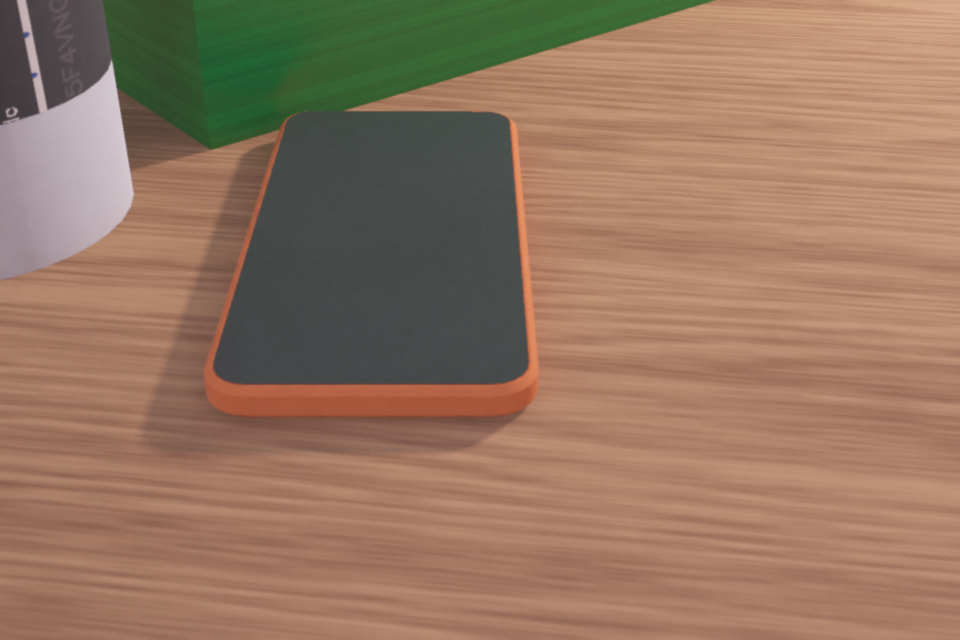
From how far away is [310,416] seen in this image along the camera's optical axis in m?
0.26

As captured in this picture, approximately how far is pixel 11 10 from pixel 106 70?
0.04 meters

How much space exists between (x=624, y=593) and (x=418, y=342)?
0.08 metres

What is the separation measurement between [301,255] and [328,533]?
9.3cm

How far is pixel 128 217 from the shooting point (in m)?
0.33

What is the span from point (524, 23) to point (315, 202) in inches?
5.70

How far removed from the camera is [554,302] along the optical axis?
0.978ft

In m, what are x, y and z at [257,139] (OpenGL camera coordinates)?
(-0.069, 0.056, -0.378)

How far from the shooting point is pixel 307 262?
0.30 metres

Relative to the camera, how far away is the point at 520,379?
25.7 cm

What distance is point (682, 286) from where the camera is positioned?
0.30 meters

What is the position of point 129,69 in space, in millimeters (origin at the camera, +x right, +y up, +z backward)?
(-115, 82, -398)

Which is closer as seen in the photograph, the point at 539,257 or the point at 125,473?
the point at 125,473

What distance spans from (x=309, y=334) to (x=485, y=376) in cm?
4.2

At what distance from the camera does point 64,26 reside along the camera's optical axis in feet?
0.96

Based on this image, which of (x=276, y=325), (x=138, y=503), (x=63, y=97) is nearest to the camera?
(x=138, y=503)

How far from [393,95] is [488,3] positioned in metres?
0.05

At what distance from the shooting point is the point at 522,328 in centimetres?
27.3

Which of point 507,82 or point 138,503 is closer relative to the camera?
point 138,503

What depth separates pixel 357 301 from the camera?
282mm

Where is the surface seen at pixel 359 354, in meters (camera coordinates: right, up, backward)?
(-0.026, -0.007, -0.264)

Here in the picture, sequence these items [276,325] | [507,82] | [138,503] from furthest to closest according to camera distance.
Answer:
[507,82], [276,325], [138,503]

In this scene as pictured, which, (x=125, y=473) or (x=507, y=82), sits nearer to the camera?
(x=125, y=473)
